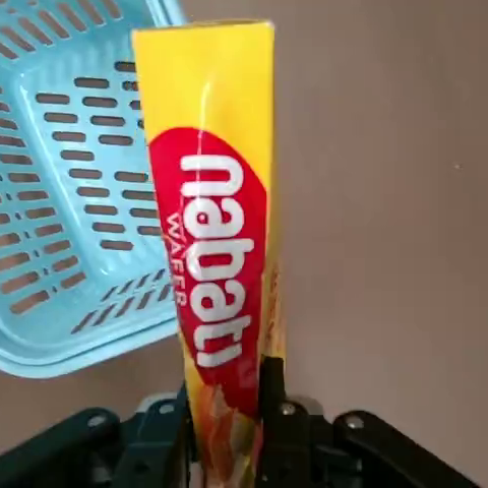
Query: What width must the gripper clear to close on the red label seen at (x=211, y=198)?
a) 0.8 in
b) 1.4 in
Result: a
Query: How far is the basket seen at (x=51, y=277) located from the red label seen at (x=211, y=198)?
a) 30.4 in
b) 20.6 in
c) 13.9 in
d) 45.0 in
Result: c
